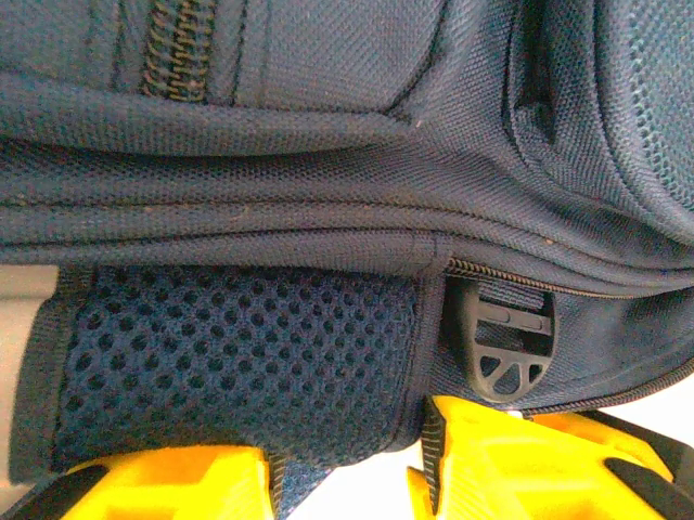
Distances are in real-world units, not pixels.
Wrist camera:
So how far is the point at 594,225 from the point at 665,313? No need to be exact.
2in or so.
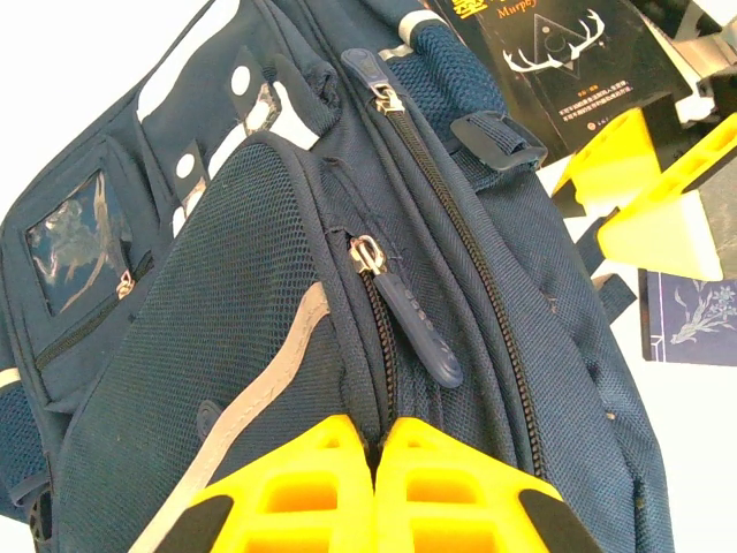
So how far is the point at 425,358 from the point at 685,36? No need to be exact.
8in or so.
